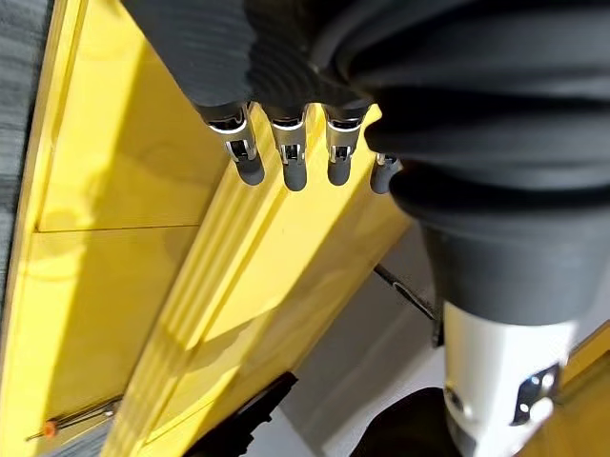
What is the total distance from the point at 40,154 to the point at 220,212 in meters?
0.370

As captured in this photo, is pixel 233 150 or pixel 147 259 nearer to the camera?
pixel 233 150

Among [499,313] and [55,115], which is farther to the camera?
[55,115]

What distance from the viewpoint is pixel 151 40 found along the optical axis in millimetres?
65

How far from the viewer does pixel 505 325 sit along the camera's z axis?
0.061 metres

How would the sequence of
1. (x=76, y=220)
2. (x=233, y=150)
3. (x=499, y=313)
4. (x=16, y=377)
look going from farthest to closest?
(x=16, y=377) → (x=76, y=220) → (x=233, y=150) → (x=499, y=313)

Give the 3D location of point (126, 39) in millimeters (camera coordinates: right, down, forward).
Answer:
(-246, -268, 395)

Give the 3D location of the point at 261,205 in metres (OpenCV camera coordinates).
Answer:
(-0.036, -0.027, 0.211)

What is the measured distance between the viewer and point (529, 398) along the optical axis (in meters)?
0.071

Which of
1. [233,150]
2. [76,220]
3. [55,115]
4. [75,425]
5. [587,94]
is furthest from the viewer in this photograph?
[75,425]

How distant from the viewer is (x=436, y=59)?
4.6 centimetres

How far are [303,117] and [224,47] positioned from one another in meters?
0.054

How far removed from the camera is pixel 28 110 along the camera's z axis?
14.61 inches

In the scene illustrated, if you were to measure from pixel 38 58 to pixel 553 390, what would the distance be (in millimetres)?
527

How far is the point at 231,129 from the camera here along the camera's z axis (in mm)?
116

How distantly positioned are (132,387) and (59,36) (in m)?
0.406

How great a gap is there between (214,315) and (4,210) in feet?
1.293

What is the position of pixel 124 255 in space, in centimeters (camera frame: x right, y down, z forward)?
(-39.4, 2.5, 62.8)

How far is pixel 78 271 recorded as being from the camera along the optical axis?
56.8 centimetres

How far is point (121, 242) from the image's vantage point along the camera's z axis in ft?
1.976

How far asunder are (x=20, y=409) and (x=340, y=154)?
954 mm

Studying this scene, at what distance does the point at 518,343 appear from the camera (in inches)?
2.46

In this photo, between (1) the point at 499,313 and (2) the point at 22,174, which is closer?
(1) the point at 499,313
